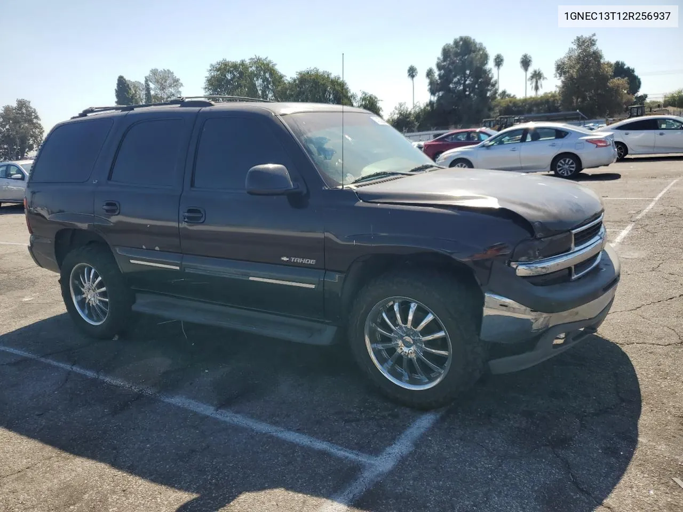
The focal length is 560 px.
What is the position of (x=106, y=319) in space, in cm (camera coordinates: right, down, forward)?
(-214, 58, 506)

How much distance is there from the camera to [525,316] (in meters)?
3.15

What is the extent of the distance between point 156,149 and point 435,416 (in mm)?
3106

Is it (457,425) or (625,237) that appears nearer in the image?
(457,425)

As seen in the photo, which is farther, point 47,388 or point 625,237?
point 625,237

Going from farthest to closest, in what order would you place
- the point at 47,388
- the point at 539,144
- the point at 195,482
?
the point at 539,144 → the point at 47,388 → the point at 195,482

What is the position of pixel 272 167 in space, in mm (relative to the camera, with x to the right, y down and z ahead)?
(-451, -581, 3650)

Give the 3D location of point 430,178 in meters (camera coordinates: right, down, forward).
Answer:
(0.65, -0.56, 4.02)

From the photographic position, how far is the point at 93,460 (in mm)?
3250

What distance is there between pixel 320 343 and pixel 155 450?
122 cm

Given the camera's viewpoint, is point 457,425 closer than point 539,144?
Yes

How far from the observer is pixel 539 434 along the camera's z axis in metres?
3.21

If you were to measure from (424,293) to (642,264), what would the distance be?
4.29m

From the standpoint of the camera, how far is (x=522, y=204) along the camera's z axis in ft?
10.9

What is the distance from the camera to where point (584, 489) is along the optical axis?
107 inches

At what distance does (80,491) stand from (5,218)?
1469 centimetres

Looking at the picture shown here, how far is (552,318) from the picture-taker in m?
3.21

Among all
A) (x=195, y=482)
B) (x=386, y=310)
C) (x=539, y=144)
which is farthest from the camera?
(x=539, y=144)

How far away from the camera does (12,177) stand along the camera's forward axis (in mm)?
17250

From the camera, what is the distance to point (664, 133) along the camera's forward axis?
59.0 ft

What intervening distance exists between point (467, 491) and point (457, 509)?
0.15 meters

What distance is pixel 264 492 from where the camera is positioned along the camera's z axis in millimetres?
2852

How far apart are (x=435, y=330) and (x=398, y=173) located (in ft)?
4.34
